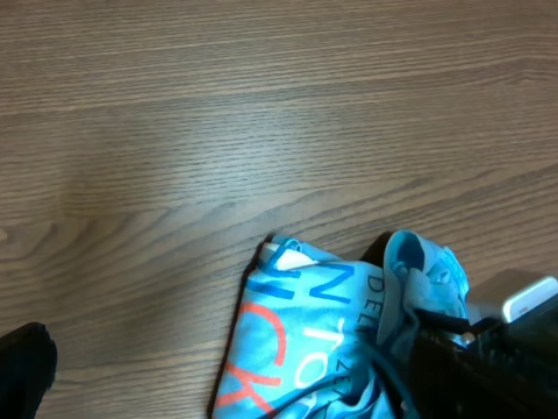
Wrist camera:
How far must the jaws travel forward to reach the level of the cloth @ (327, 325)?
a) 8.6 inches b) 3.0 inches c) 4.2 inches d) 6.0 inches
d

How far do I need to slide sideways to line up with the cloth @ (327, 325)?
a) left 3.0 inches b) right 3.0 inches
b

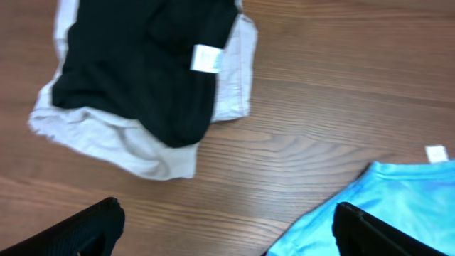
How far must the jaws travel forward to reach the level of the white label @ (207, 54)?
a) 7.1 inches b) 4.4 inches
a

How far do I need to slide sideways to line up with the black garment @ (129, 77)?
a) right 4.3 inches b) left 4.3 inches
b

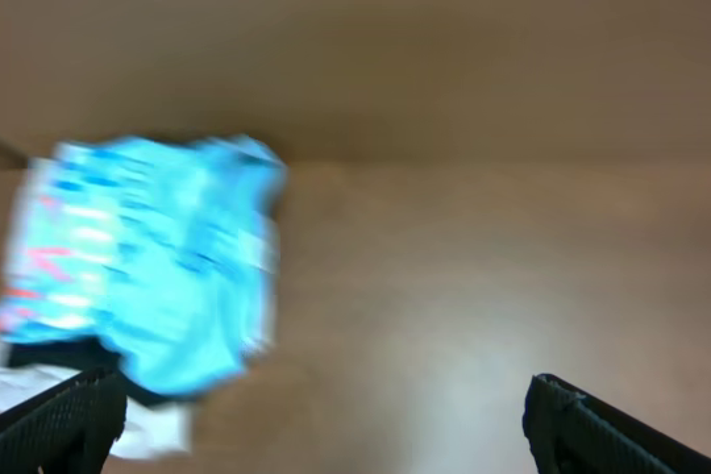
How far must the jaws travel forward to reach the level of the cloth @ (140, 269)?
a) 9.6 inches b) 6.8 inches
a

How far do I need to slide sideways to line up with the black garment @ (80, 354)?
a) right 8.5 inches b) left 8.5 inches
b

